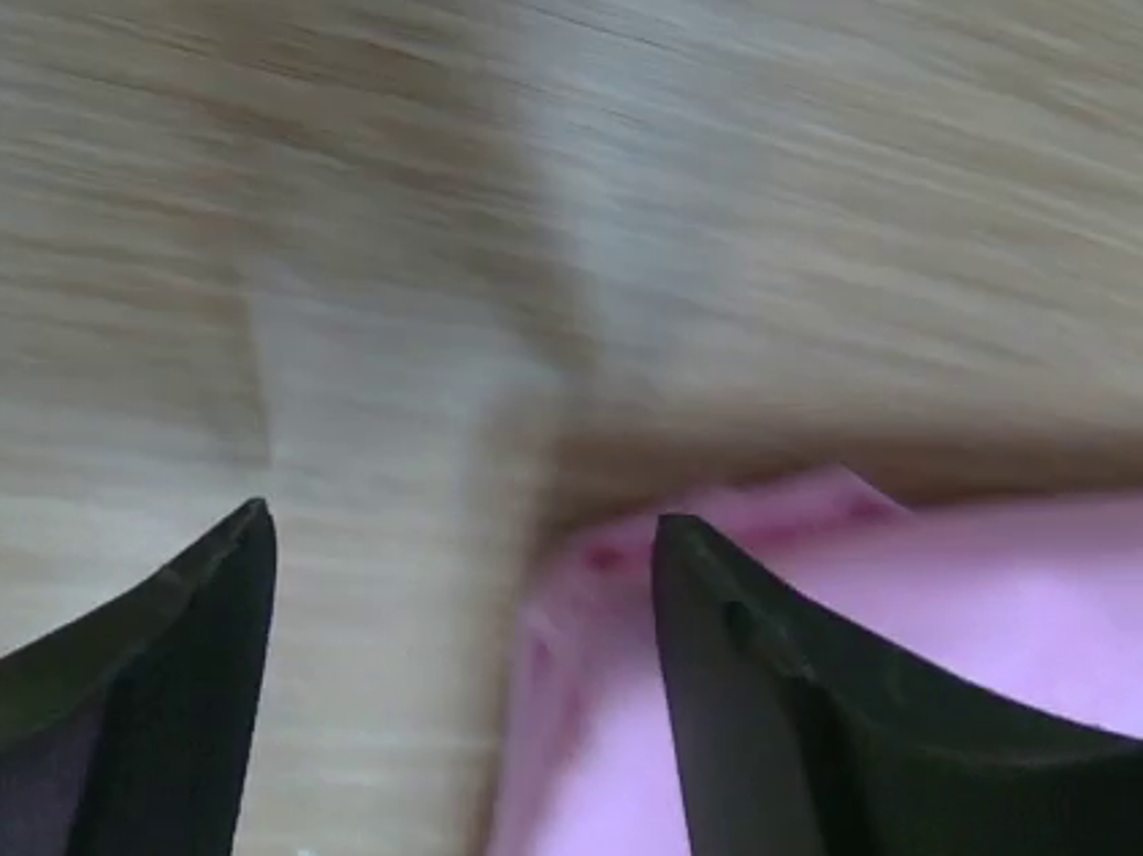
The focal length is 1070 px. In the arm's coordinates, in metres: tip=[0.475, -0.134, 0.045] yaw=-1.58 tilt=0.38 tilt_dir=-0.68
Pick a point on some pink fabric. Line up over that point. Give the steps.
Pink fabric: at (1138, 616)
Where the gripper would land: (441, 437)
Error right in the picture: about 0.120 m
Error up in the picture: about -0.039 m
Picture right, in the arm's axes = (cos(yaw), sin(yaw)) = (cos(-1.58), sin(-1.58)) = (-0.009, -1.000)
Picture up, in the arm's axes = (-sin(yaw), cos(yaw)) = (1.000, -0.009)
Move = error right * picture right + error up * picture up = 0.120 * (-0.009, -1.000) + (-0.039) * (1.000, -0.009) = (-0.040, -0.120) m
New position = tip + move = (0.475, -0.134) + (-0.040, -0.120) = (0.435, -0.254) m
Distance to move = sqrt((-0.040)^2 + (-0.120)^2) = 0.126 m
Lined up before the move (within 0.02 m)? 0.126 >= 0.02, so no
